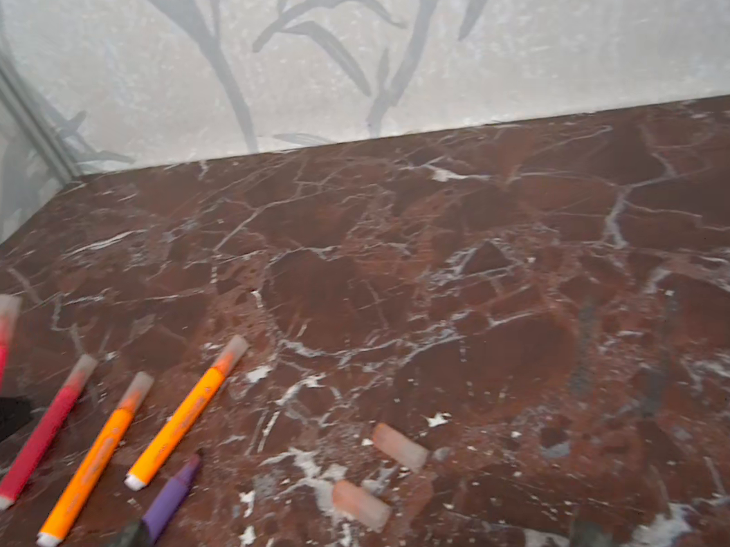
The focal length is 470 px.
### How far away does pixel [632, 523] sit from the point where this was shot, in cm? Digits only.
25.5

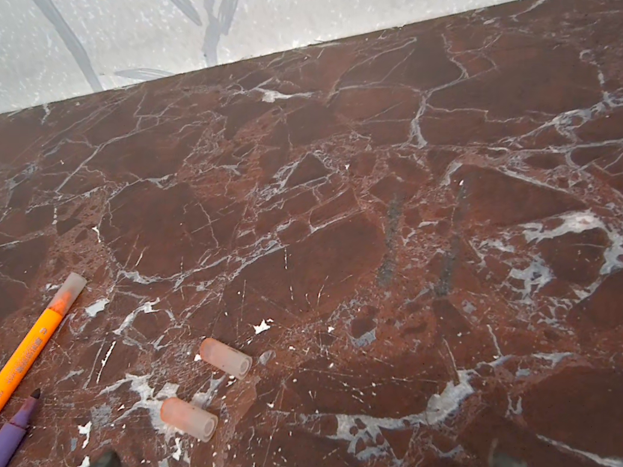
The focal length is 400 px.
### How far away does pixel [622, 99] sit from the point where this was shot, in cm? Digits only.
35.8

